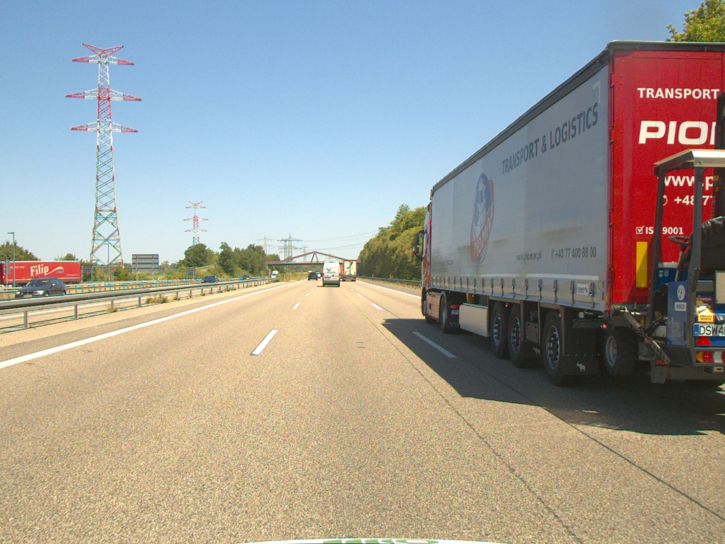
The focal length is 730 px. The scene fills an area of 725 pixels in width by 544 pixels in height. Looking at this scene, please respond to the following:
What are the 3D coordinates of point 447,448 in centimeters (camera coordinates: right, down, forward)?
(76, 151, 661)

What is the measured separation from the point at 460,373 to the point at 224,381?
12.1 feet

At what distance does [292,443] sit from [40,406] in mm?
3398

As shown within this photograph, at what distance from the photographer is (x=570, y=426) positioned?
25.0ft

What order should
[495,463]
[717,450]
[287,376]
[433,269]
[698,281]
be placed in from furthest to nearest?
[433,269]
[287,376]
[698,281]
[717,450]
[495,463]

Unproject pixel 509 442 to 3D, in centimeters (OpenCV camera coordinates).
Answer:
(137, 152, 692)

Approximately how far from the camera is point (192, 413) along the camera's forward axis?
26.4 feet

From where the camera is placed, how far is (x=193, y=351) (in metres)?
14.3

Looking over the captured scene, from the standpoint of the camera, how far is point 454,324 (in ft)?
59.9

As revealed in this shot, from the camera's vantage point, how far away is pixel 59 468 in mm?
5691

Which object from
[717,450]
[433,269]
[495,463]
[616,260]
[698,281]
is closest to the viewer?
[495,463]

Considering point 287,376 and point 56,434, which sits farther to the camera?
point 287,376

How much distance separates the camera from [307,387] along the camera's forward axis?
10047 millimetres

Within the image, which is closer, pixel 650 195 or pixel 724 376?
pixel 724 376

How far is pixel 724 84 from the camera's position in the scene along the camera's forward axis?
7299 mm

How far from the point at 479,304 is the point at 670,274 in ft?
31.7

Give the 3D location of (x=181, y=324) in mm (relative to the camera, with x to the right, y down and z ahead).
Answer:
(-5280, 1463, 21137)

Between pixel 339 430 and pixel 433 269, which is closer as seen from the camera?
pixel 339 430

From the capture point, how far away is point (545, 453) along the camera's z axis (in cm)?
640

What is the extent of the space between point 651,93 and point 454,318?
38.4 ft

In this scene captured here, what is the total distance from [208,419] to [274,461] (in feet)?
6.10

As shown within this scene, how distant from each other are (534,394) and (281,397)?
3.27m

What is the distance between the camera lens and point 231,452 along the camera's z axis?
20.7ft
